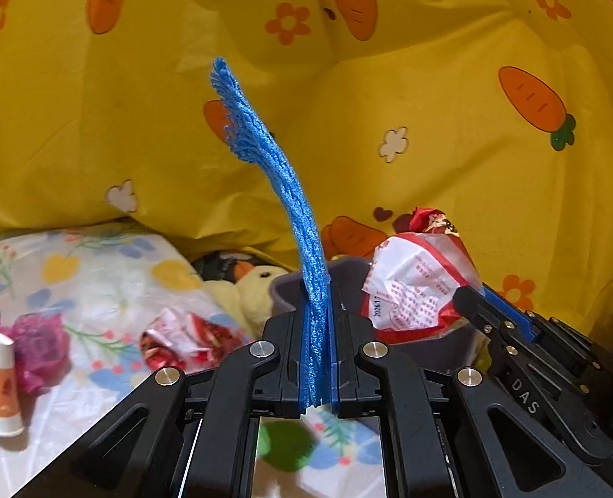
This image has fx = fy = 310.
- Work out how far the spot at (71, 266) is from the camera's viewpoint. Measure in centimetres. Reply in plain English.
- Estimated at 34.0 centimetres.
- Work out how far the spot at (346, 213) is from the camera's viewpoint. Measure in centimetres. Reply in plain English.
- Estimated at 59.3 centimetres.
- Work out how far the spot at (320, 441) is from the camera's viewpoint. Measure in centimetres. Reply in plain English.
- Estimated at 25.6 centimetres.
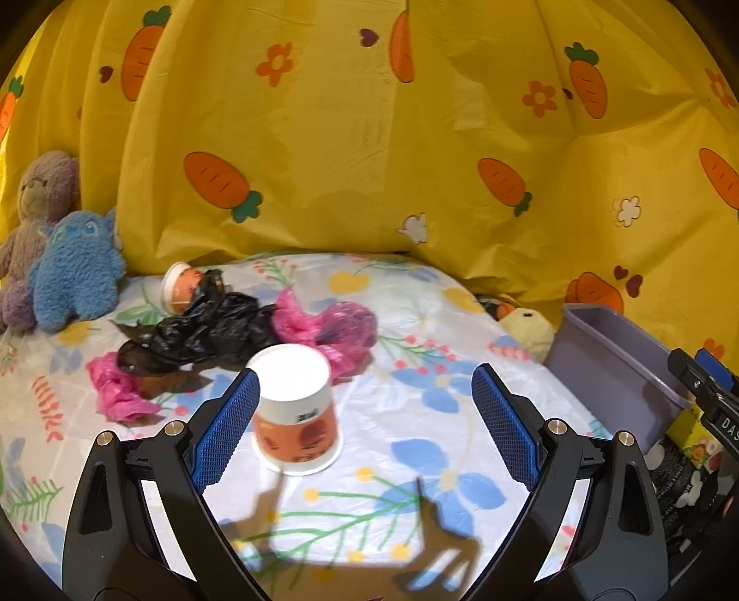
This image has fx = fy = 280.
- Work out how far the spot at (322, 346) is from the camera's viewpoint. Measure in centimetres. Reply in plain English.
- Estimated at 25.5 centimetres.
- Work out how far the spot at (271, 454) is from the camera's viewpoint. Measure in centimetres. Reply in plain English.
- Estimated at 17.1 centimetres.
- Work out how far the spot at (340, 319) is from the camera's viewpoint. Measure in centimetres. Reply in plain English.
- Estimated at 25.7 centimetres.
